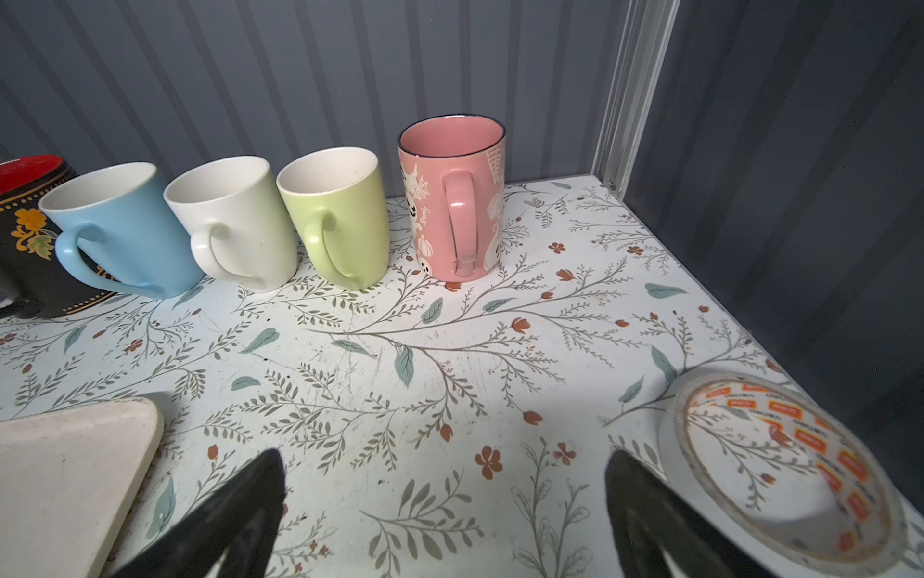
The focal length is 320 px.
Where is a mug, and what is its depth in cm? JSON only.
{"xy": [447, 139], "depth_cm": 28.7}
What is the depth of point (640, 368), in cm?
23.0
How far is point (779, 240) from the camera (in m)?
0.26
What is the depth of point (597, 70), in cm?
38.7
